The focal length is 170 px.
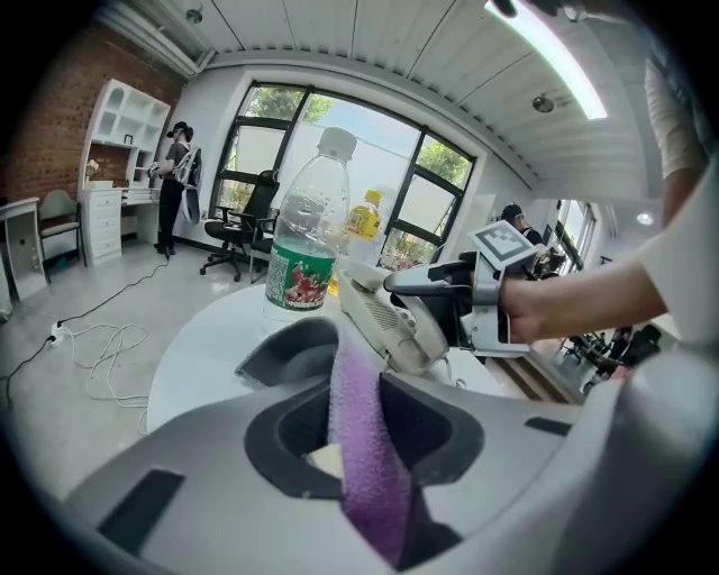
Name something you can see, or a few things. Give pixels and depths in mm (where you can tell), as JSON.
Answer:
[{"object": "white cap", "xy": [337, 143], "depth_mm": 123}, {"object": "cloth", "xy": [366, 448]}]

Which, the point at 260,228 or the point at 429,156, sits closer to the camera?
the point at 260,228

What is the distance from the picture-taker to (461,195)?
7.376 feet

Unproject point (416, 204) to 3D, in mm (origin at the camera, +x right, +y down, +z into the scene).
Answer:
(822, -1294, 2336)

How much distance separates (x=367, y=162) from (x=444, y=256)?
5.896 ft

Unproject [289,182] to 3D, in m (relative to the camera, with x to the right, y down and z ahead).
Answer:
(-1.011, -1.505, 2.017)

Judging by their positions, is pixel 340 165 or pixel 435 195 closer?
pixel 340 165

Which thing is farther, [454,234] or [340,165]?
[454,234]

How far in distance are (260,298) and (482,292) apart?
1.015 ft

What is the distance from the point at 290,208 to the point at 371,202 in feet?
0.771

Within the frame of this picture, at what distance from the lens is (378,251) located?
1.933 meters

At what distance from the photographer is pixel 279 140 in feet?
5.819

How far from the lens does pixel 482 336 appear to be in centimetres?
14.8

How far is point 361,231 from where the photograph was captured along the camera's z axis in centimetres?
32.4

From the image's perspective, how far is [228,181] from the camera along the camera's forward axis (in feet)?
6.157

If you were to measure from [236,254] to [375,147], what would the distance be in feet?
7.562

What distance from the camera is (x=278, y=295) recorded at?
15.0cm

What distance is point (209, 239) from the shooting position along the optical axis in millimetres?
1818
